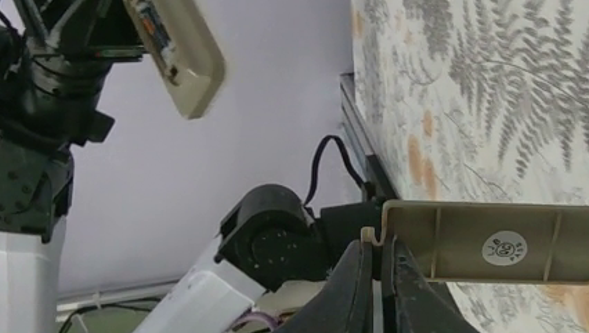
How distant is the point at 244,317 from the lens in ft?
1.833

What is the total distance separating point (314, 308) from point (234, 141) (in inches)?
29.27

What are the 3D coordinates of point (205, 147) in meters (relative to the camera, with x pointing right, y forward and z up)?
(-0.116, 0.835, 0.026)

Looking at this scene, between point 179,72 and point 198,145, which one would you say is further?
point 198,145

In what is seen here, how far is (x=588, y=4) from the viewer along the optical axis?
18.7cm

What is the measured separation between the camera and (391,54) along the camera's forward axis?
48.8 cm

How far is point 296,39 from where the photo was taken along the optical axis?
0.773 meters

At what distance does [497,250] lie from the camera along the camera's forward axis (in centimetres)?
14.3

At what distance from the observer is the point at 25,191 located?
18.81 inches

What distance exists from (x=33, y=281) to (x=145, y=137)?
1.121ft

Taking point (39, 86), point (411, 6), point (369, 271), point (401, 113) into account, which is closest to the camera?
point (369, 271)

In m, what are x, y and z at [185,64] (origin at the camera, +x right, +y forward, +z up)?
(-0.055, 0.322, 0.053)

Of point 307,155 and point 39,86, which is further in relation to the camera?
point 307,155

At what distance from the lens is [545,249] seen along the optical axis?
0.141 meters

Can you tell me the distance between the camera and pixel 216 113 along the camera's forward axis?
81.3 cm

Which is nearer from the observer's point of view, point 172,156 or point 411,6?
point 411,6

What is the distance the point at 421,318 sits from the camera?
90 mm

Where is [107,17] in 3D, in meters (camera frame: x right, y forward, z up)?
(-0.112, 0.385, 0.091)

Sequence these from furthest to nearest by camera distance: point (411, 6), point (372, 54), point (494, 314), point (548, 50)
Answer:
point (372, 54), point (411, 6), point (494, 314), point (548, 50)

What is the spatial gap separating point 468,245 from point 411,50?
302 millimetres

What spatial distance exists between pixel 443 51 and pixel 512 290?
14.8 centimetres

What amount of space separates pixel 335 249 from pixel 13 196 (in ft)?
0.821

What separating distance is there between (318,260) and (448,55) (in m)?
0.229
